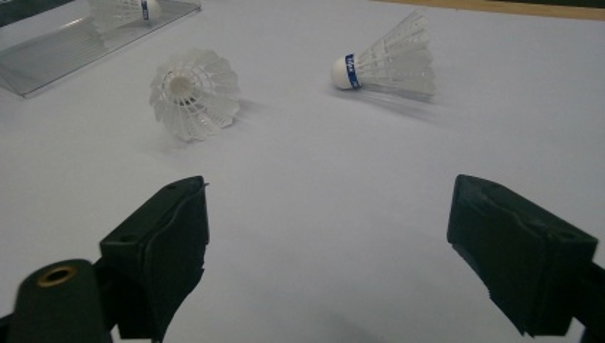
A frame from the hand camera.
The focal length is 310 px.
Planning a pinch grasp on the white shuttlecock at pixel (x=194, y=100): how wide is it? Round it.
Around 6cm across.
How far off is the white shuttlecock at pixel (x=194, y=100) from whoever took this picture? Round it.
Around 22cm.
